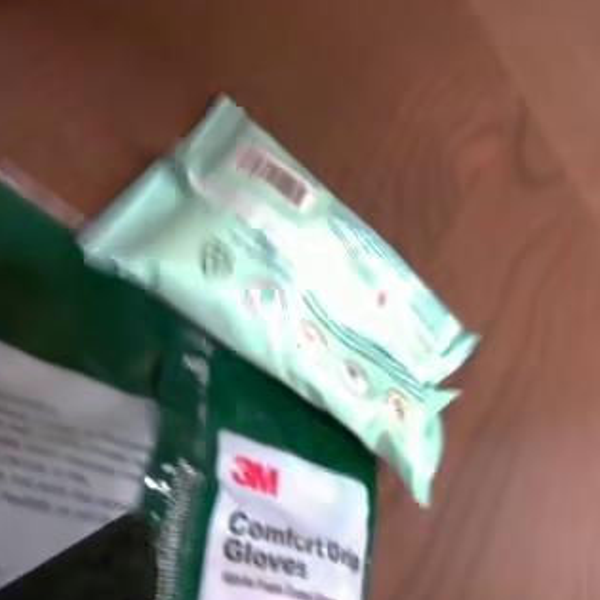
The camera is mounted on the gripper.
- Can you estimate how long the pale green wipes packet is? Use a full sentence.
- At full length, the pale green wipes packet measures close to 13.6 cm.
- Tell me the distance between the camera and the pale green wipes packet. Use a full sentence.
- The camera's distance to the pale green wipes packet comes out to 19.1 cm.
